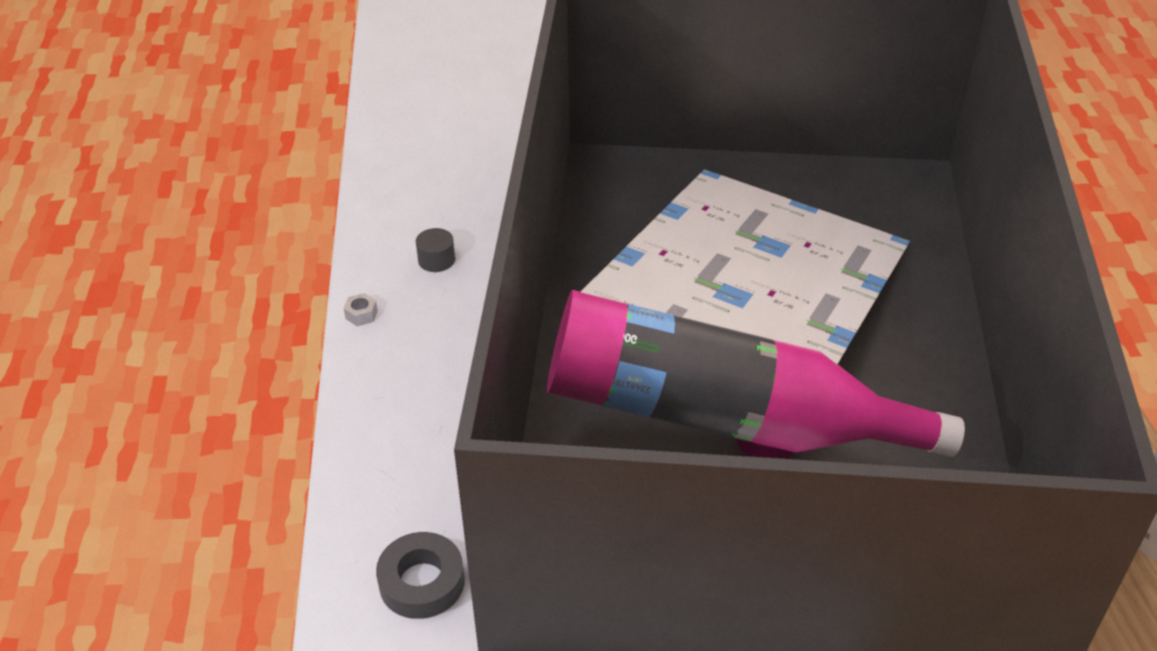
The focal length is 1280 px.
(1) What distance is the bottle at (728, 382) from the camera at?
Solution: Roughly 888 mm.
(2) What's the straight distance from the cap at (435, 250) over to the bottle at (728, 382)?
Solution: Roughly 375 mm.
(3) Please report the distance between the lens and the point at (664, 637).
Solution: Roughly 856 mm.
(4) From this vantage point, how far off is the cap at (435, 250)?
Solution: Roughly 1160 mm.
(5) How far from the nut at (361, 304) is the point at (907, 146)?
Solution: Roughly 563 mm.
(6) I need the actual distance from the point at (1134, 268) to the point at (1028, 2), not the on-screen one.
Solution: Roughly 929 mm.
(7) Between the point at (616, 352) and the nut at (361, 304), what's closest to the camera?
Solution: The point at (616, 352).
